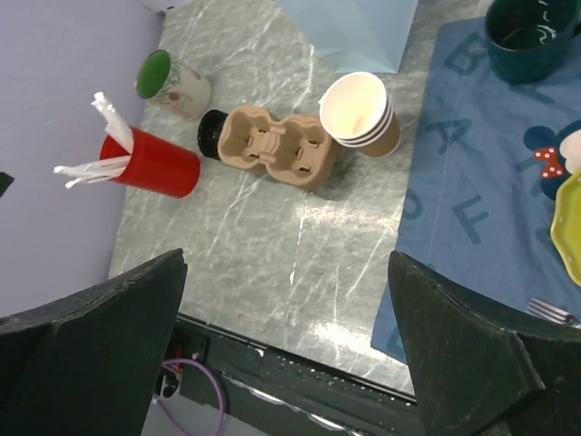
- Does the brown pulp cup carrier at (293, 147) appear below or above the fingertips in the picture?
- above
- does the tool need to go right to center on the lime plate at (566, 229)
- yes
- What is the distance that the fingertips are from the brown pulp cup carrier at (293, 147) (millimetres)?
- 449 mm
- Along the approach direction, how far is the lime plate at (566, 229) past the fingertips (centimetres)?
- 16.2 cm
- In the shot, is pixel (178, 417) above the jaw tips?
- no
